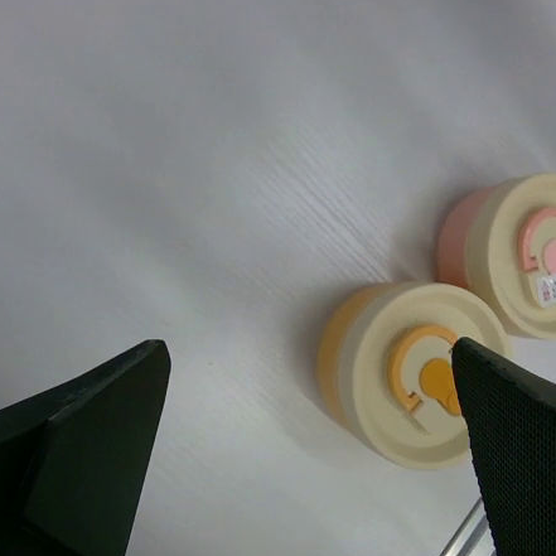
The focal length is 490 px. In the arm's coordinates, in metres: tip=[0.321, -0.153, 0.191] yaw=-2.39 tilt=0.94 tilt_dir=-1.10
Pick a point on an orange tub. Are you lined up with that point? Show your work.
Orange tub: pixel (416, 376)
Spot straight below the gripper: (212, 322)
Error right in the picture ~ 0.113 m
Error up in the picture ~ -0.033 m
Picture right, in the arm's axes = (cos(yaw), sin(yaw)) = (cos(-2.39), sin(-2.39)) = (-0.731, -0.683)
Picture up, in the arm's axes = (-sin(yaw), cos(yaw)) = (0.683, -0.731)
Move = error right * picture right + error up * picture up = 0.113 * (-0.731, -0.683) + (-0.033) * (0.683, -0.731) = (-0.105, -0.053) m
Goal = tip + move = (0.321, -0.153) + (-0.105, -0.053) = (0.216, -0.206) m
Distance to move = sqrt((-0.105)**2 + (-0.053)**2) = 0.118 m
Lined up (within 0.02 m)? 0.118 >= 0.02, so no
